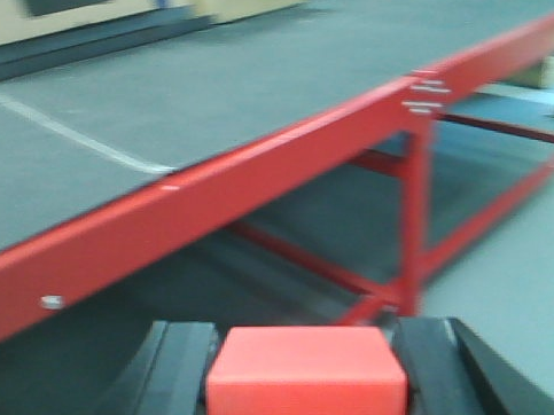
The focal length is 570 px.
direct distance the surface at (114,175)–the surface at (149,96) (cm): 36.7
the surface at (149,96) depth (from camera) (cm): 116.8
farther item, the surface at (51,120) vs the surface at (400,397): surface at (51,120)
the surface at (114,175)-to-surface at (133,24) depth gap (cm): 69.9
the surface at (500,53) distance to camera (cm): 128.9
camera-to-surface at (55,229) distance (cm): 72.7
